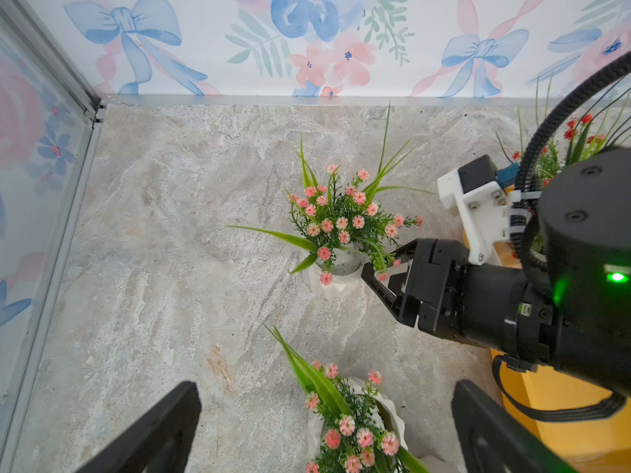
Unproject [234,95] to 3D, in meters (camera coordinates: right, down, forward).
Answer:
(-0.147, -0.240, 0.491)

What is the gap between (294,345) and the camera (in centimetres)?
32.8

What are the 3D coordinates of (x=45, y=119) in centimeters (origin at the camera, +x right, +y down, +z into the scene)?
(-39.8, -16.2, 41.1)

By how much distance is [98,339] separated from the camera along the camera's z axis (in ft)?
1.050

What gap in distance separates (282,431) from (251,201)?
28.0 centimetres

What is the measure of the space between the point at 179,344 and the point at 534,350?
344 mm

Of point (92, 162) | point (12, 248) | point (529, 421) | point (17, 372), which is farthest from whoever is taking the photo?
point (92, 162)

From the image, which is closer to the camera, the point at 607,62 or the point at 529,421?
the point at 529,421

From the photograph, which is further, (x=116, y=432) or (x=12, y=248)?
(x=12, y=248)

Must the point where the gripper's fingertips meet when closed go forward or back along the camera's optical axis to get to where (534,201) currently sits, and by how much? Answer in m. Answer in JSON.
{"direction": "forward", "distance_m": 0.043}

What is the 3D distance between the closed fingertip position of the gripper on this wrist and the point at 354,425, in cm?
10.1

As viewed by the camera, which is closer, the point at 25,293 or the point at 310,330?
the point at 310,330

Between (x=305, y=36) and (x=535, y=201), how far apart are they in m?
0.417

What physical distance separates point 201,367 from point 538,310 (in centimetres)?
32.8

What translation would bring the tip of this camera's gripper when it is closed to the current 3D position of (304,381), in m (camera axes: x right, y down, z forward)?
(-0.012, 0.046, 0.095)

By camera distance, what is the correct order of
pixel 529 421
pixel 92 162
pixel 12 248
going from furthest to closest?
pixel 92 162 > pixel 12 248 > pixel 529 421

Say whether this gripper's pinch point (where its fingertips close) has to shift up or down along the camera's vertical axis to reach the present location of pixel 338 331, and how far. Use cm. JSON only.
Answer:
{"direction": "down", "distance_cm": 6.2}

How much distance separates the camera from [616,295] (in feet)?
0.323

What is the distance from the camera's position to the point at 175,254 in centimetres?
36.3

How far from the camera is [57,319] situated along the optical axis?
32.6cm

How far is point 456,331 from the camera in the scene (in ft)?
0.644

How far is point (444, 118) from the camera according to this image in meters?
0.487

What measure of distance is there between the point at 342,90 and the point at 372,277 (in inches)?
15.09

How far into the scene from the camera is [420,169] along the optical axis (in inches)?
17.36

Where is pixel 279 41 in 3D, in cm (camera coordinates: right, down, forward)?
(-5.6, -28.6, 42.3)

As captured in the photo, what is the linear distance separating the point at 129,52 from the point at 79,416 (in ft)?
1.531

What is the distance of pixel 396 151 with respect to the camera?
0.451 meters
